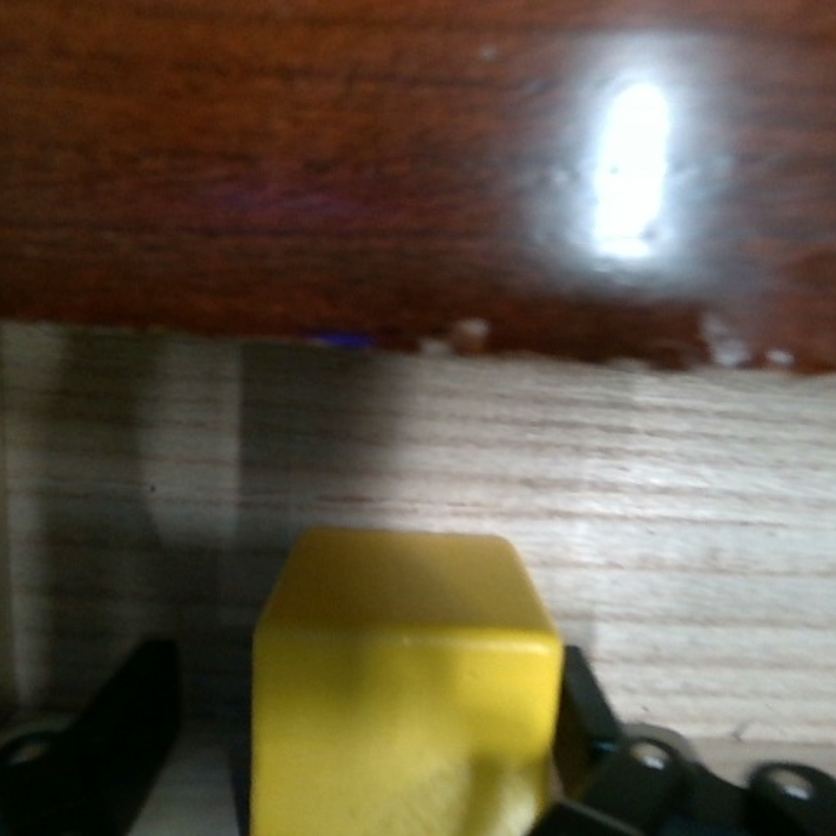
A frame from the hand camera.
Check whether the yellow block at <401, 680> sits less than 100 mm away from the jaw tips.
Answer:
Yes.
